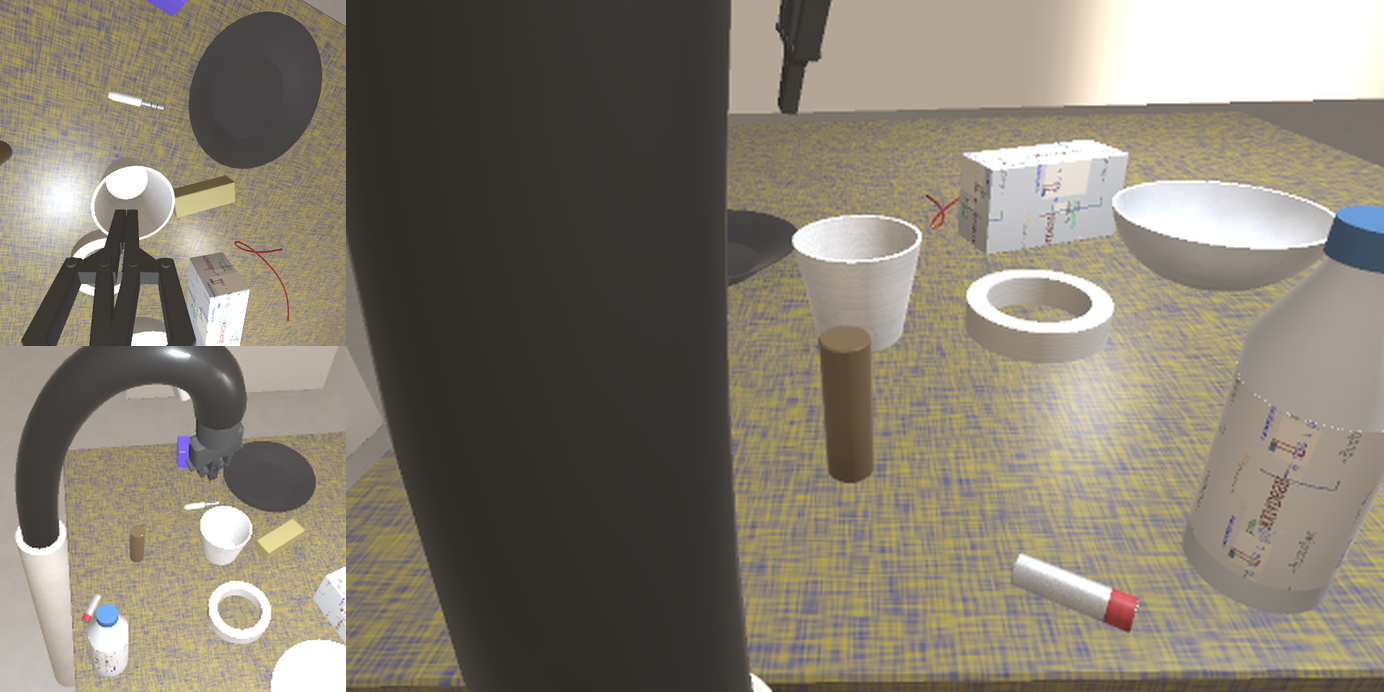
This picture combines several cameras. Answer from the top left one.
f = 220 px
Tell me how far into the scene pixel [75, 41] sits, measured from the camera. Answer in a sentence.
In this image, the depth of pixel [75, 41] is roughly 23.3 centimeters.
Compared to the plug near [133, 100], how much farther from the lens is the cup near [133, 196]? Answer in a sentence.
With the plug near [133, 100] set to zero depth, the cup near [133, 196] sits at 5.1 centimeters.
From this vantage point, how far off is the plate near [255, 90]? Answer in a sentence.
The camera is separated from the plate near [255, 90] by 31.3 centimeters.
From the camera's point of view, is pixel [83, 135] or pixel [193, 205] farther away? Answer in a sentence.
In terms of distance to the camera, between pixel [193, 205] and pixel [83, 135] the larger belongs to pixel [193, 205].
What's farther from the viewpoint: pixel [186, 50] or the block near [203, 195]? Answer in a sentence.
Between pixel [186, 50] and the block near [203, 195], the more distant from the lens is the block near [203, 195].
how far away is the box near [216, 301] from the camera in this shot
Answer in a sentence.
The box near [216, 301] lies at roughly 32.5 centimeters from the camera.
